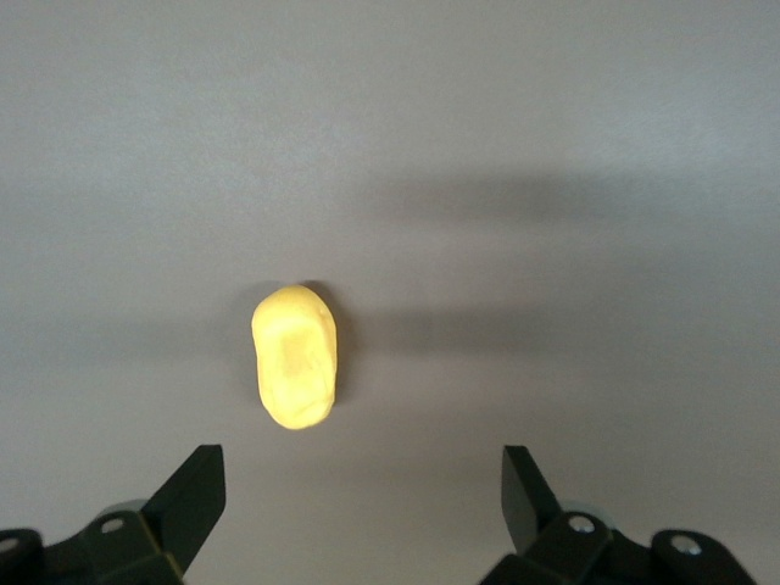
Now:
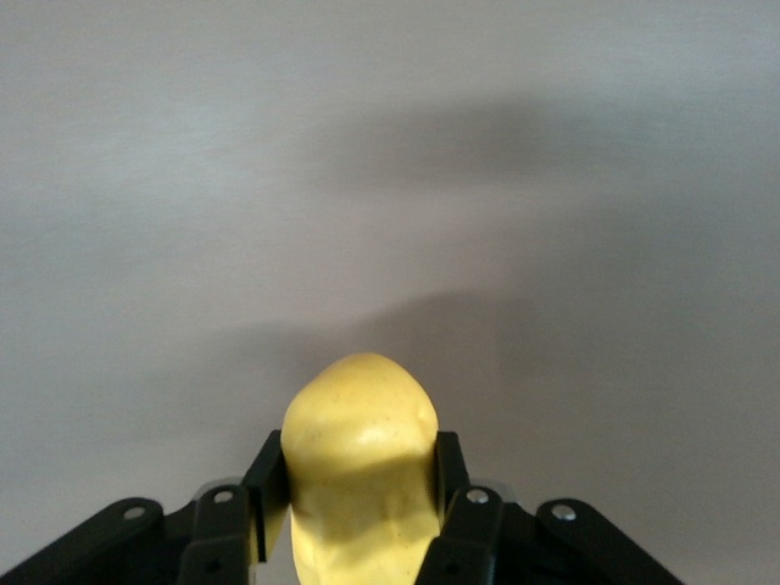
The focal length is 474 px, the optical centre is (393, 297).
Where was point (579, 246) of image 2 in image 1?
[593, 261]
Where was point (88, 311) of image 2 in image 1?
[261, 254]
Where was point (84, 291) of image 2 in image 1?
[262, 241]
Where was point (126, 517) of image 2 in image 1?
on the gripper
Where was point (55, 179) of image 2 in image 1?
[263, 165]
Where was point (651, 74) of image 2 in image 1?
[654, 159]
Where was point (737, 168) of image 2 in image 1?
[701, 226]
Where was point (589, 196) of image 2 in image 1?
[604, 230]
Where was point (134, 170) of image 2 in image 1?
[316, 166]
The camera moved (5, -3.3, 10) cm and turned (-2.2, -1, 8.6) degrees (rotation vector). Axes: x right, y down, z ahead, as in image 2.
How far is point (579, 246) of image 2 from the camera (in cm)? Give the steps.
Same point in image 1: (593, 261)
Lens distortion: small
Corrected for the turn = (593, 261) rotated by (2.2, 1, -8.6) degrees = (595, 212)
Shift in y = 212 - 246 = -34 px
Pixels from centre = 212 - 297 = -85 px
Depth = (focal length * move down - pixels from centre * move ahead) / shift = (474 * (-3.3) - (-85) * 10) / (-34) = (-1564.2 - (-850)) / (-34) = -714.2 / (-34) = 21.0 cm
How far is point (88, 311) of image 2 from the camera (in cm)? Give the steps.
Same point in image 1: (261, 254)
Lens distortion: small
Corrected for the turn = (261, 254) rotated by (2.2, 1, -8.6) degrees = (263, 256)
Shift in x = 263 - 88 = 175 px
Pixels from centre = 263 - 393 = -130 px
Depth = (focal length * move right - pixels from centre * move ahead) / shift = (474 * 5 - (-130) * 10) / 175 = (2370 - (-1300)) / 175 = 3670 / 175 = 21.0 cm
